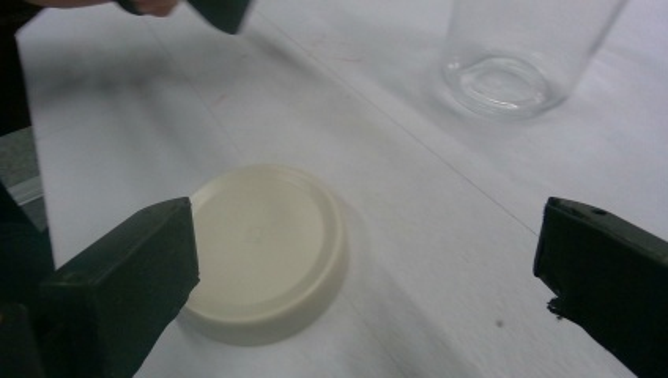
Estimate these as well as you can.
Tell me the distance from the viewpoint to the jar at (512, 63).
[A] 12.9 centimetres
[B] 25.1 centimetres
B

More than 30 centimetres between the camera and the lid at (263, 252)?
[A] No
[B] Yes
A

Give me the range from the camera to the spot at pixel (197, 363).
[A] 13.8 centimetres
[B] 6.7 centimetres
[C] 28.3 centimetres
A

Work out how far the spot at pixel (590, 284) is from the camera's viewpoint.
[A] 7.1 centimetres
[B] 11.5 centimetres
A

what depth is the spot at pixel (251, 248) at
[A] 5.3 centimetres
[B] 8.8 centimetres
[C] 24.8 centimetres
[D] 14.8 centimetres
D

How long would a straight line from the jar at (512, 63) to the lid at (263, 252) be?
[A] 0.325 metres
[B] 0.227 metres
B

